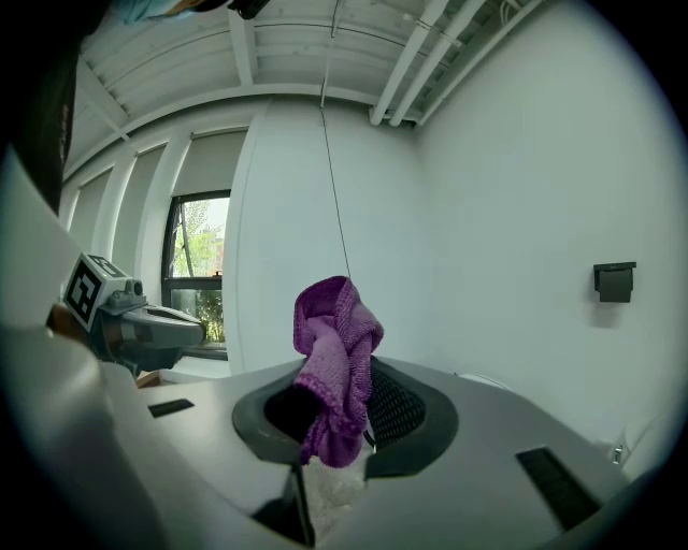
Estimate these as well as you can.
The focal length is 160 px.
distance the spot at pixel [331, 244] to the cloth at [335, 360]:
0.986 m.
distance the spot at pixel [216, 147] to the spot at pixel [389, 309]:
2.050 m.
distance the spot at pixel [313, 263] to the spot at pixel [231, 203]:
0.693 m.
